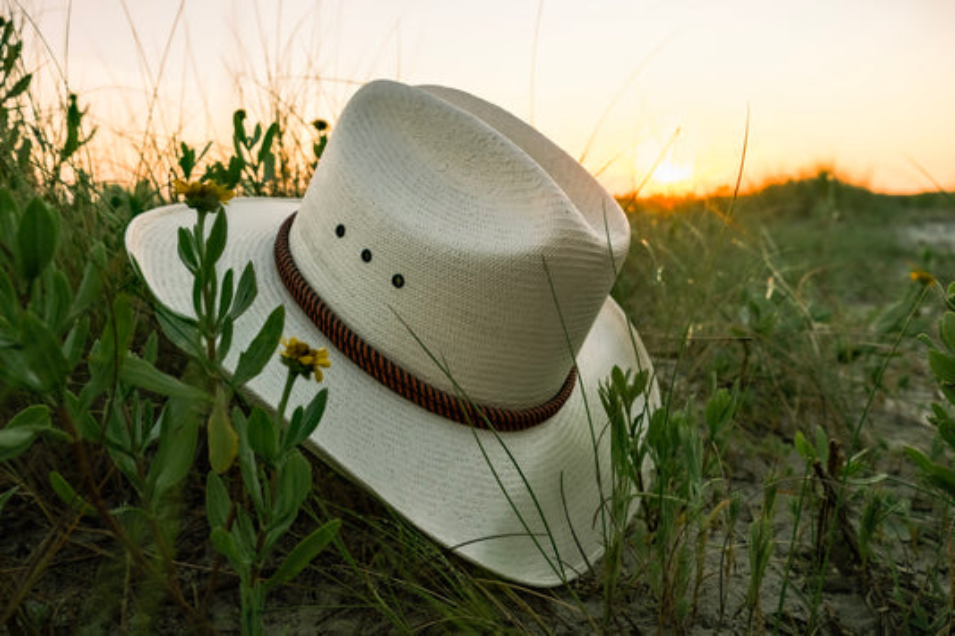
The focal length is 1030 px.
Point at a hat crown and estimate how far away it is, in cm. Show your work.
Pixel: (459, 242)
Endpoints: (334, 135), (577, 346)
Size in pixels = sqrt((577 - 334)**2 + (346 - 135)**2) = 322 px
Physical size ~ 20.5 cm
Distance from the camera = focal length * physical size / size in pixels = 1030 * 20.5 / 322 = 65.6 cm
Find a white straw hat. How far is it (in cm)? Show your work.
Pixel: (445, 321)
Endpoints: (330, 138), (595, 558)
Size in pixels = sqrt((595 - 330)**2 + (558 - 138)**2) = 497 px
Physical size ~ 31.4 cm
Distance from the camera = focal length * physical size / size in pixels = 1030 * 31.4 / 497 = 65.1 cm
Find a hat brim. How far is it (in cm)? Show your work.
Pixel: (412, 443)
Endpoints: (129, 232), (602, 529)
Size in pixels = sqrt((602 - 129)**2 + (529 - 232)**2) = 559 px
Physical size ~ 34.7 cm
Distance from the camera = focal length * physical size / size in pixels = 1030 * 34.7 / 559 = 63.9 cm
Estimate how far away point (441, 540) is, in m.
0.60
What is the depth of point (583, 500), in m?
0.72
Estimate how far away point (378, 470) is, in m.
0.61
